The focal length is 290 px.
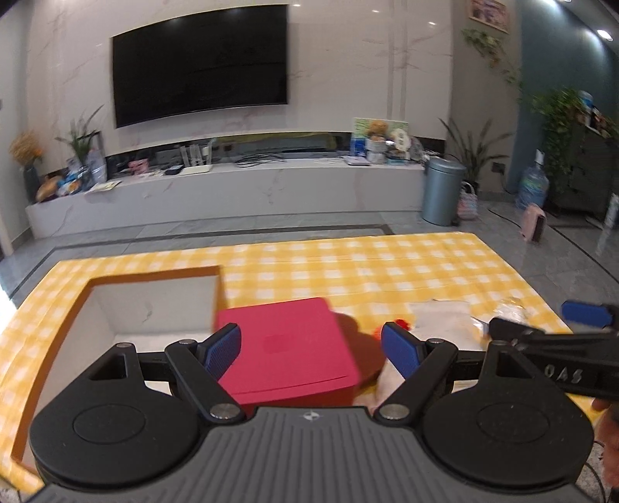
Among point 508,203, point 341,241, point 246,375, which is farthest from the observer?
point 508,203

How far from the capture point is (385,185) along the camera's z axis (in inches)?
69.70

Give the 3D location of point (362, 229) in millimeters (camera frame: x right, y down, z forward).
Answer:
(285, -172, 1628)

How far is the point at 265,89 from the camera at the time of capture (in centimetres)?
151.5

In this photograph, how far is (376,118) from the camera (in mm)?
1769

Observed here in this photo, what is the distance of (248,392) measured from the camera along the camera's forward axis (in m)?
0.212

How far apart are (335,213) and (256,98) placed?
887mm

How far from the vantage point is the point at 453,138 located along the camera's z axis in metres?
1.879

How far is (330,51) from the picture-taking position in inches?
58.94

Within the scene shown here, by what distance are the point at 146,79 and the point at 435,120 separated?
1.999 meters

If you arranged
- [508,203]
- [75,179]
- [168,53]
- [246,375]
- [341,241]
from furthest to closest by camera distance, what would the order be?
[508,203], [75,179], [168,53], [341,241], [246,375]

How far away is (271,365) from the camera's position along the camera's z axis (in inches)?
9.30

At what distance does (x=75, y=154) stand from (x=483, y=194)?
10.973ft

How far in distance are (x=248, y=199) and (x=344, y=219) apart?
597 millimetres

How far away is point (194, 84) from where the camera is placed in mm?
1426

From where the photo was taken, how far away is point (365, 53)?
4.985 feet

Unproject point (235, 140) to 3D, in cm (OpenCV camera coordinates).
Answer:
(-50.9, -79.0, 175.6)

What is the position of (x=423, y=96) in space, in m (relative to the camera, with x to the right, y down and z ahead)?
(0.781, -1.149, 1.696)

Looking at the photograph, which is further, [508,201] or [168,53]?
[508,201]

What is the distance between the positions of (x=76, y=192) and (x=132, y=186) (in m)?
0.555

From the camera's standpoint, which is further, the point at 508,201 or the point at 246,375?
the point at 508,201

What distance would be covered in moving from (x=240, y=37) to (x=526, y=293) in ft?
6.033

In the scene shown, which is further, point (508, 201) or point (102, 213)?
point (508, 201)
